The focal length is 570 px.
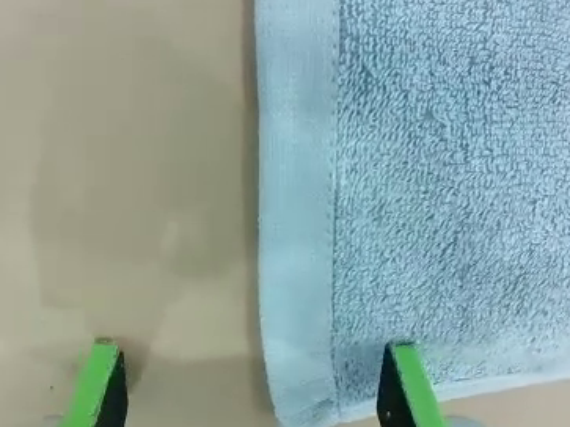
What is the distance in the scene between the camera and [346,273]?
0.477 feet

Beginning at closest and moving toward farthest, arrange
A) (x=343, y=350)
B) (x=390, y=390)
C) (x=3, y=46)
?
1. (x=3, y=46)
2. (x=390, y=390)
3. (x=343, y=350)

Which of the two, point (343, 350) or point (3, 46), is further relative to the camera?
point (343, 350)

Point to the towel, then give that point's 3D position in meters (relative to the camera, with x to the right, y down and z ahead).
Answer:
[515, 99], at (0.059, -0.029, 0.134)

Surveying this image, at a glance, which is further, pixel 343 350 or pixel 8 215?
pixel 343 350

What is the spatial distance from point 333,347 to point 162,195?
0.06m

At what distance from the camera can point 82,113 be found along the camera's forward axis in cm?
12.0

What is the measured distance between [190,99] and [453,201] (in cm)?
7.0

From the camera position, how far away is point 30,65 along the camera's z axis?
0.11m

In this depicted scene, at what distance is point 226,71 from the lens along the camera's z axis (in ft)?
0.40

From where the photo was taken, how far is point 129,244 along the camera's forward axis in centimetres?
13.4

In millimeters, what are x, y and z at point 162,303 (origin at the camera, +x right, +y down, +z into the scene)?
(-31, 23, 142)

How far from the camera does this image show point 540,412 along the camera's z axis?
0.18m

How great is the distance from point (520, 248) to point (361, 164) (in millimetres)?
55

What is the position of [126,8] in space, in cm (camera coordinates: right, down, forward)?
(-3.3, -4.4, 11.3)

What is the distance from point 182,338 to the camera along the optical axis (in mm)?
146

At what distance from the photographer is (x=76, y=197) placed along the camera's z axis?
0.13m
